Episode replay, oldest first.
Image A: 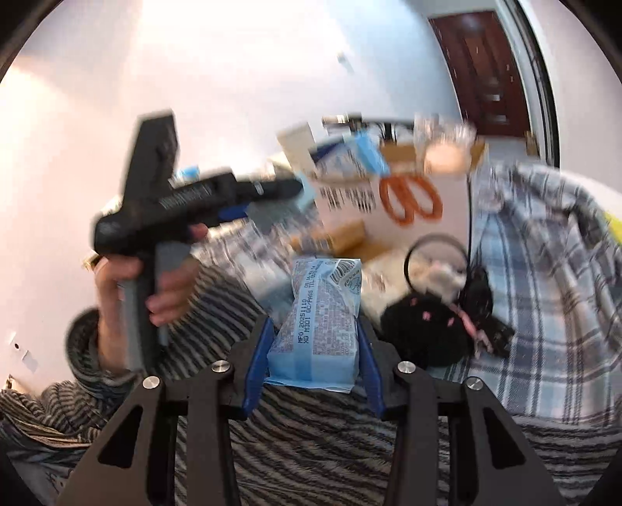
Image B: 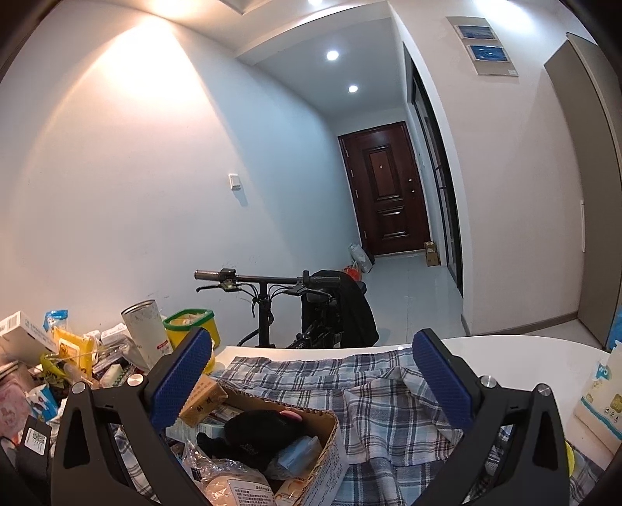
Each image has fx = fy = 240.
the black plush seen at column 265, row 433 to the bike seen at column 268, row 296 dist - 62.2 cm.
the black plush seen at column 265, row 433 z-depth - 15.1 cm.
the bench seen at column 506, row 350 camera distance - 26.4 cm.
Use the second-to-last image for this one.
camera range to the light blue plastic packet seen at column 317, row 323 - 10.2 cm.
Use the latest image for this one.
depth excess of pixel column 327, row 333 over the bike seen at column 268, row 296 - 39.1 cm.
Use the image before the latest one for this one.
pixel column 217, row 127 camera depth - 76.2 cm.
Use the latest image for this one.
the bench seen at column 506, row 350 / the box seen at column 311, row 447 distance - 33.0 cm.
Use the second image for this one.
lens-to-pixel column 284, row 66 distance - 178.8 cm.
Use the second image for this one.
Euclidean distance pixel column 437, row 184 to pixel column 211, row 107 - 258.3 cm.
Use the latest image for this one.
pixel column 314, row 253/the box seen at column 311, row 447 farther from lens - Pixel column 314, row 253.
